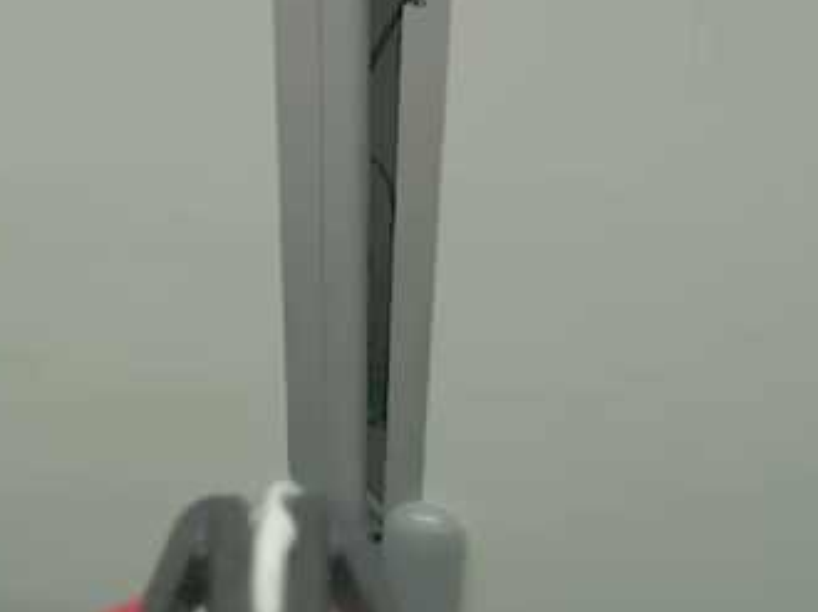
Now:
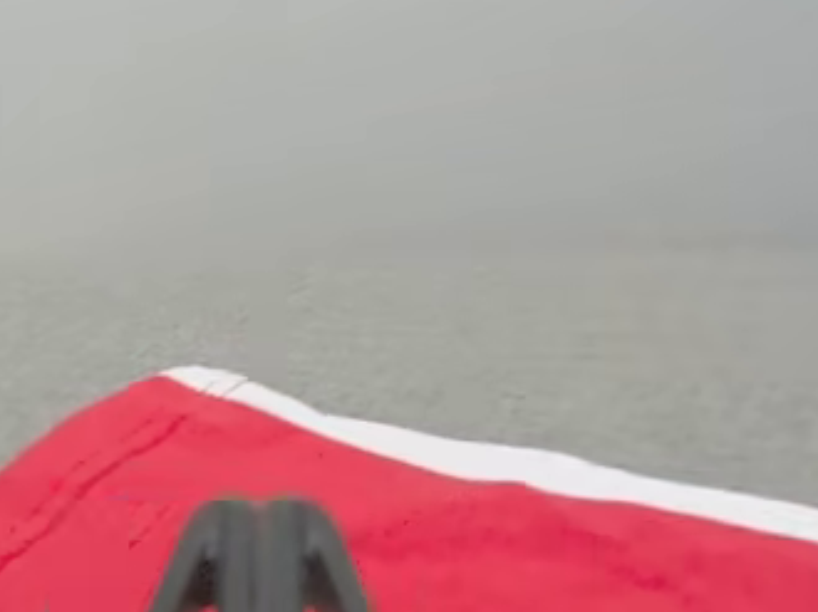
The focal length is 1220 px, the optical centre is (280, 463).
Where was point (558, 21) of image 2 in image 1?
out of view
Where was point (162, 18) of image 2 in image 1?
out of view
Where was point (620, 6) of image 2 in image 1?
out of view
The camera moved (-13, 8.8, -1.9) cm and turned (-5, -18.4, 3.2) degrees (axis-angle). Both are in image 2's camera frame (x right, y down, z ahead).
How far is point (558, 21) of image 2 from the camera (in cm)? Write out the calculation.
Match in image 1: out of view, so can't triangulate
Depth by eye ≈ 61.9 cm
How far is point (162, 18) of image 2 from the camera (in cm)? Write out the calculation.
Match in image 1: out of view, so can't triangulate
Depth by eye ≈ 73.1 cm
